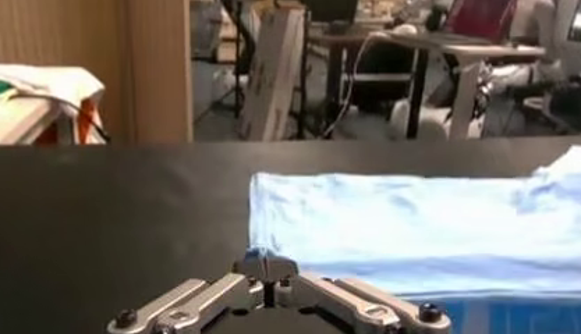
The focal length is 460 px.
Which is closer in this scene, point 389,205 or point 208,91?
point 389,205

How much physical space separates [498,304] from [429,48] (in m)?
1.563

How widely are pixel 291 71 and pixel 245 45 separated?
1.438m

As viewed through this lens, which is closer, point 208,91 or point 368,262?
point 368,262

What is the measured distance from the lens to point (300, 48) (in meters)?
2.432

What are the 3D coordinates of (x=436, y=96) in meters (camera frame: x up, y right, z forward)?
(0.475, 0.975, 3.174)

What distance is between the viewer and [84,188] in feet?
1.378

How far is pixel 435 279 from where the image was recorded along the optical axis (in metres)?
0.309

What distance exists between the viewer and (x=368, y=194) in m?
0.431

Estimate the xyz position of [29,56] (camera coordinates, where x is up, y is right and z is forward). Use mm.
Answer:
(386, -908, 1499)

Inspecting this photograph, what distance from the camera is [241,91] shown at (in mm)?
3577

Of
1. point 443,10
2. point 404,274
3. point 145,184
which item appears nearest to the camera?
point 404,274

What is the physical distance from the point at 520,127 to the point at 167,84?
2.625 metres

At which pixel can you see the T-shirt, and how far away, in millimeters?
(468,226), 391 millimeters

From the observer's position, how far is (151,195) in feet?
1.370

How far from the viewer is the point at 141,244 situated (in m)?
0.340

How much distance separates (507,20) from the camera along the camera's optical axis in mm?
1702

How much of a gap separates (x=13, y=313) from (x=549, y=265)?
34.9 centimetres
